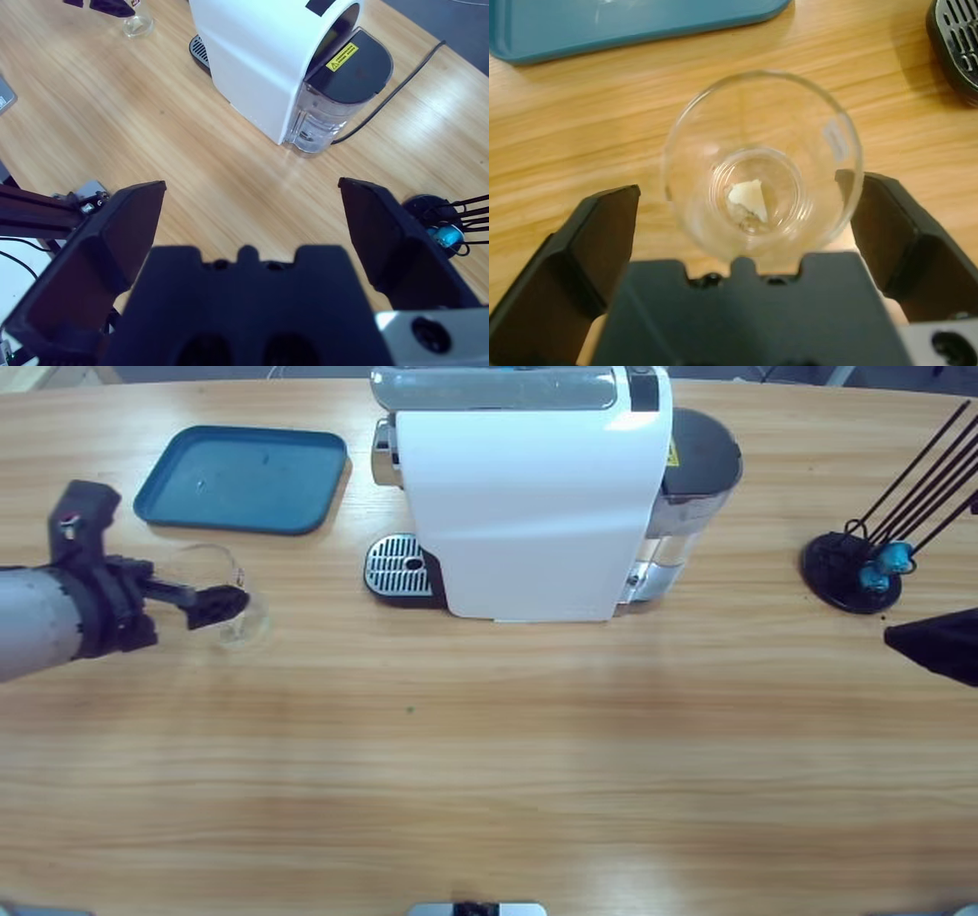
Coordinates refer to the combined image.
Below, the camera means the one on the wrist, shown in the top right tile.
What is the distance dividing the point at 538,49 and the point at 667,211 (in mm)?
159

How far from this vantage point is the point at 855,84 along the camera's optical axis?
7.24 inches

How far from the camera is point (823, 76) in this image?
0.612ft

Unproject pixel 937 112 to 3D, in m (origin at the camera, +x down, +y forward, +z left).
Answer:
(-0.048, 0.177, -0.138)

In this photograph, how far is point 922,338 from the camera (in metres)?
0.043

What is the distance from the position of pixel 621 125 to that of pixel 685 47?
7.4 centimetres

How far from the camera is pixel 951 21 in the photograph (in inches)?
6.35

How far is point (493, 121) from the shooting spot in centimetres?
19.7

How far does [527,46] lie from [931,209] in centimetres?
31.1

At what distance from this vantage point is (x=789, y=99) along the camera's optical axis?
4.17 inches

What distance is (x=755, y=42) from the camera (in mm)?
194

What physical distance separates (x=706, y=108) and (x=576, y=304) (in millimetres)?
82

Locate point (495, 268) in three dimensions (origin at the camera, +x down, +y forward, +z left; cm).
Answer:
(6.0, 17.7, 16.7)

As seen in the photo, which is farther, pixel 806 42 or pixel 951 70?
pixel 806 42

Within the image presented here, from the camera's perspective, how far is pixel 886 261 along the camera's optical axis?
0.266 feet

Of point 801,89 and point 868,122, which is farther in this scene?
point 868,122

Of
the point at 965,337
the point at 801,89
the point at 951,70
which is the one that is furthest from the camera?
the point at 951,70
